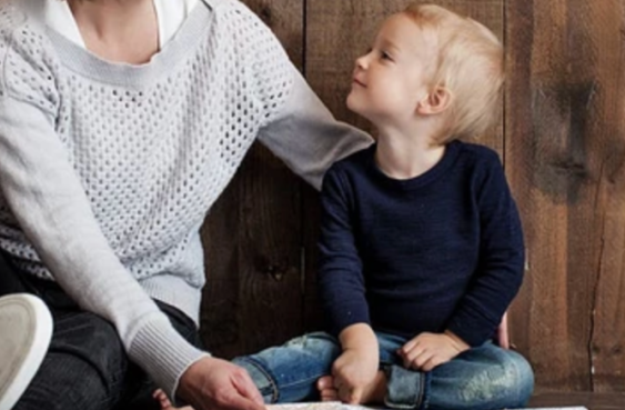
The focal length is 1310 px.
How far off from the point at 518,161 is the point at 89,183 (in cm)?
61

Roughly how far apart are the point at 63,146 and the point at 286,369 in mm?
391

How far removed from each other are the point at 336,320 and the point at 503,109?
41 centimetres

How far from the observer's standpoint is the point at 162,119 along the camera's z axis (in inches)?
66.4

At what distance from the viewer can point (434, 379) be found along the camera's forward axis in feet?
5.37

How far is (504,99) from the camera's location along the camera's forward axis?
1.87 meters

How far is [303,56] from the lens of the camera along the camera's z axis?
1.88m

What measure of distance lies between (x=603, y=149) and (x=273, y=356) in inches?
22.5

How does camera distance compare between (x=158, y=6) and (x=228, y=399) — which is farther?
(x=158, y=6)

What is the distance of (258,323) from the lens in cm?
190

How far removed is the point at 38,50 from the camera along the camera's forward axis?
5.33 feet

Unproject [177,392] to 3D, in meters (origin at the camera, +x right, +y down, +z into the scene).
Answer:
(-0.14, 0.19, 1.37)

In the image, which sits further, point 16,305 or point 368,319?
point 368,319

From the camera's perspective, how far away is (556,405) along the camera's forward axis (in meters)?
1.72

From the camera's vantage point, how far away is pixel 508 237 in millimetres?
1734

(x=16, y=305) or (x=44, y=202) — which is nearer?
(x=16, y=305)

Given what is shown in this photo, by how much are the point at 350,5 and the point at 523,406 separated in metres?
0.61

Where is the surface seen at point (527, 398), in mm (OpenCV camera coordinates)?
(280, 251, 1713)

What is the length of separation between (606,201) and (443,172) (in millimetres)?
273

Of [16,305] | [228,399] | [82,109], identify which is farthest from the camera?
[82,109]

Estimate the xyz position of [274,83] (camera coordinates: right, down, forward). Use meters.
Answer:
(-0.05, -0.16, 1.76)

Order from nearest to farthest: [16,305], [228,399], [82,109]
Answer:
[16,305]
[228,399]
[82,109]

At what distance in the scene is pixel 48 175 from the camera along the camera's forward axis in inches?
60.7
